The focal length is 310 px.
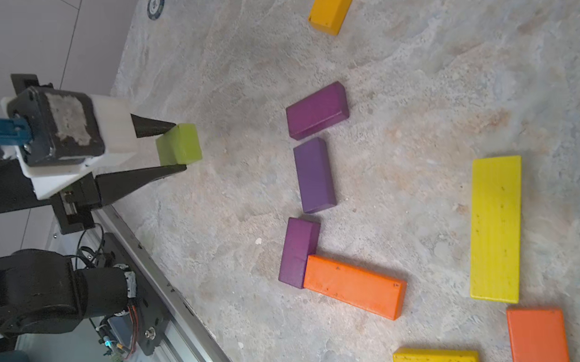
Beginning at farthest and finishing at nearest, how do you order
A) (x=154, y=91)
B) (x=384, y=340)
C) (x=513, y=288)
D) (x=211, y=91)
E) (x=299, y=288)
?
1. (x=154, y=91)
2. (x=211, y=91)
3. (x=299, y=288)
4. (x=384, y=340)
5. (x=513, y=288)

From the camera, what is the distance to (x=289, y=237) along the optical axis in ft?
0.98

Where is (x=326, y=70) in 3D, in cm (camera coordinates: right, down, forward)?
(3.8, -9.9, 32.0)

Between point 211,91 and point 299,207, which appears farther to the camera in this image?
point 211,91

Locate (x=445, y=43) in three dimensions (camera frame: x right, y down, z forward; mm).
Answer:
(125, -100, 249)

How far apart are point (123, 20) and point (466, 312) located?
69.7cm

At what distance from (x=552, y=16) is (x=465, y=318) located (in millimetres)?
204

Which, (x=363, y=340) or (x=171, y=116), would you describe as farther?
(x=171, y=116)

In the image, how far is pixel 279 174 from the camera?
34.0 centimetres

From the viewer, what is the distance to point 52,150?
187 mm

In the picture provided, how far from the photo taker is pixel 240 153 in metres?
0.38

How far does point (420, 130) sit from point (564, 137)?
95 mm

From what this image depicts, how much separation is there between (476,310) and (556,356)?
2.02 inches

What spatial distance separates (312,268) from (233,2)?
32.4cm

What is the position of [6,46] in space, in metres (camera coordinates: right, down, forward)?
(-0.433, -0.189, 0.565)

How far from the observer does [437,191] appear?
234mm

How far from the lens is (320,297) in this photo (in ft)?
0.94

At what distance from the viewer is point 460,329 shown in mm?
207

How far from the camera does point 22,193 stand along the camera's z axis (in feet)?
0.84

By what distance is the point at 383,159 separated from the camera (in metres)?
0.27

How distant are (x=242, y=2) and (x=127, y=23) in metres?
0.33

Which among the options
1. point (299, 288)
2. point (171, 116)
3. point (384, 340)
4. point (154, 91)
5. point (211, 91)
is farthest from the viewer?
point (154, 91)
